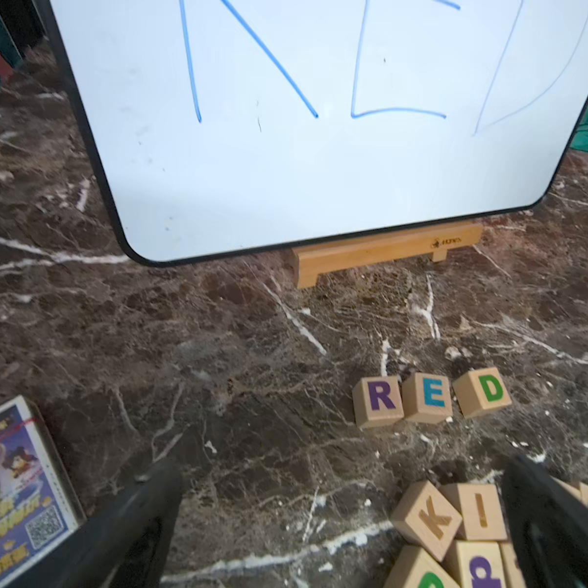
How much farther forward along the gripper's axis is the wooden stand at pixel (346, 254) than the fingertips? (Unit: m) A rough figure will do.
Looks like 0.19 m.
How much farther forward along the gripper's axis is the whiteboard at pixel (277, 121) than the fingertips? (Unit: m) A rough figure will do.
Looks like 0.18 m.
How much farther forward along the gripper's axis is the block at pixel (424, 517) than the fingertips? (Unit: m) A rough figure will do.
Looks like 0.06 m.
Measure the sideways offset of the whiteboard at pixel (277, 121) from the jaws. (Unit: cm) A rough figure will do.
Around 4 cm to the left.
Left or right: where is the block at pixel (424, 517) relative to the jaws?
I'm going with right.
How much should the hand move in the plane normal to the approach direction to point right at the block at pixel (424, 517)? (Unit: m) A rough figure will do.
Move the gripper 0.06 m to the right and 0.13 m down.
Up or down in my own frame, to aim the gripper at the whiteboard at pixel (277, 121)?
Move the gripper up.
